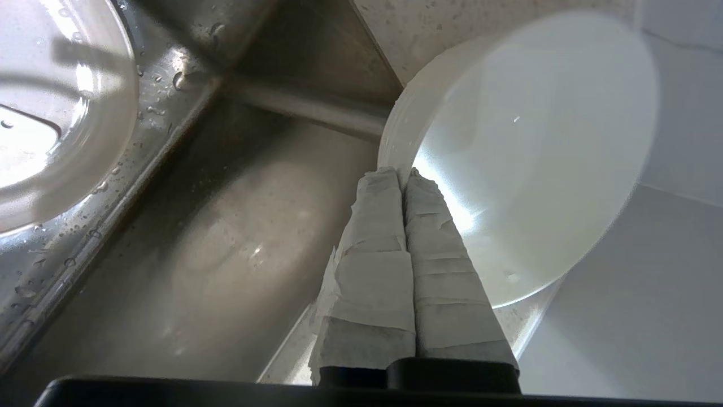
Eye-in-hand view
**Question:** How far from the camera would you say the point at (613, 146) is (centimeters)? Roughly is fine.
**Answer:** The camera is 18 centimeters from the point at (613, 146).

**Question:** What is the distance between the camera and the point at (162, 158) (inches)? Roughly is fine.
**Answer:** It's about 10 inches away.

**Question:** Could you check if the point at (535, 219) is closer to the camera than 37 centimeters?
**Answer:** Yes.

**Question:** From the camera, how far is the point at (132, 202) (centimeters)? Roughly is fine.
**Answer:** 25 centimeters, roughly.

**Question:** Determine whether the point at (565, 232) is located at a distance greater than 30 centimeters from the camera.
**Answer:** No.

